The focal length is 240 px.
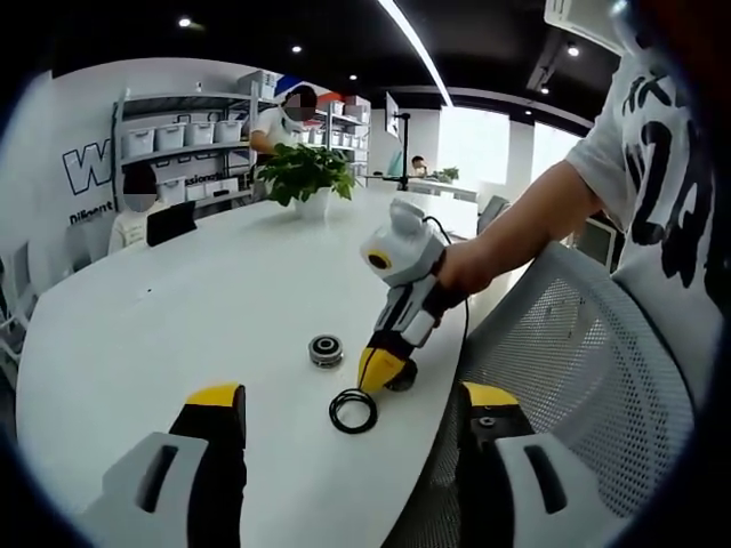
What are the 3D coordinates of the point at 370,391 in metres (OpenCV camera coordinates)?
(0.009, 0.113, 0.221)

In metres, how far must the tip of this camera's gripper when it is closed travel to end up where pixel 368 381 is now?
0.111

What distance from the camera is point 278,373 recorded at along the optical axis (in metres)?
0.260

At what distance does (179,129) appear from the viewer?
4.466 feet

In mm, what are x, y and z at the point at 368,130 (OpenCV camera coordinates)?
(136, -3092, 4416)

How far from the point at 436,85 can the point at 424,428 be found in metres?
4.885

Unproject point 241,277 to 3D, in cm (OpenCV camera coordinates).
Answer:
(-25.5, 0.1, 46.8)

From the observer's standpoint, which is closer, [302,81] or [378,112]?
[302,81]

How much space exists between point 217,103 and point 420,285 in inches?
117.33

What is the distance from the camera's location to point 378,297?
421mm

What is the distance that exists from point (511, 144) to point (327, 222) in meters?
5.261

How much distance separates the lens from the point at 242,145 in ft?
6.582

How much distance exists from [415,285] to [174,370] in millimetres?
328

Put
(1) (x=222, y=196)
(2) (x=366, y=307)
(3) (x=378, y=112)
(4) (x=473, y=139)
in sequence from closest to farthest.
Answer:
(2) (x=366, y=307) → (1) (x=222, y=196) → (4) (x=473, y=139) → (3) (x=378, y=112)

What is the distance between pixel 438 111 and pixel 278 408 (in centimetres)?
606.9

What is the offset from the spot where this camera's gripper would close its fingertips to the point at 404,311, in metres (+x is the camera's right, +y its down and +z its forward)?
(0.039, -0.025, 0.119)

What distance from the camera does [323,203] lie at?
0.894 m

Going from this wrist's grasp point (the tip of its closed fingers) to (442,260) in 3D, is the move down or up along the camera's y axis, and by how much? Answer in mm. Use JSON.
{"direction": "up", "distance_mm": 76}

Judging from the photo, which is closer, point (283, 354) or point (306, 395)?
point (306, 395)

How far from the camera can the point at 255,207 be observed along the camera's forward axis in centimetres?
116.1

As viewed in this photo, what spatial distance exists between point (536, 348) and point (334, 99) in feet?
16.455

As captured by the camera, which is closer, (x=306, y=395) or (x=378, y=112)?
(x=306, y=395)

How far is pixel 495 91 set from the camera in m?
2.989

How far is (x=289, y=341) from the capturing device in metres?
0.311

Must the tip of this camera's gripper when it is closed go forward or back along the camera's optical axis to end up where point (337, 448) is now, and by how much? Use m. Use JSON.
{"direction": "forward", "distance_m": 0.067}

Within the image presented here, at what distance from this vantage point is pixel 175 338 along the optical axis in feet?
0.938

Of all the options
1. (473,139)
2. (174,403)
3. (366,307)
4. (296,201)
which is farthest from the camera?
(473,139)
